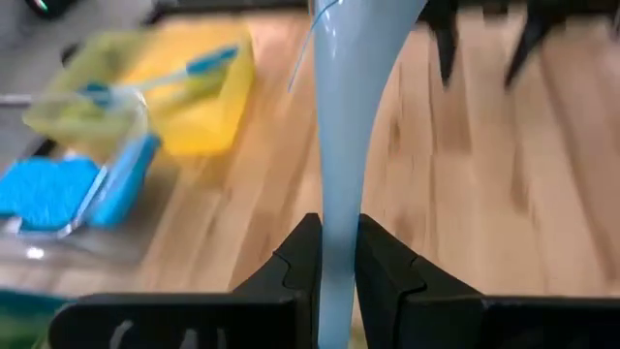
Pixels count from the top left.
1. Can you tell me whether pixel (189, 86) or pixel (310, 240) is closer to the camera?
Pixel (310, 240)
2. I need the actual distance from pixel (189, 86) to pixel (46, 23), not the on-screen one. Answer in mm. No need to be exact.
3338 millimetres
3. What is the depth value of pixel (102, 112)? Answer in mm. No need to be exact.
398 millimetres
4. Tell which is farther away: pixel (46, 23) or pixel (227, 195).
Pixel (46, 23)
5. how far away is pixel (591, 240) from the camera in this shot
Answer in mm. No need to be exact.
268 millimetres
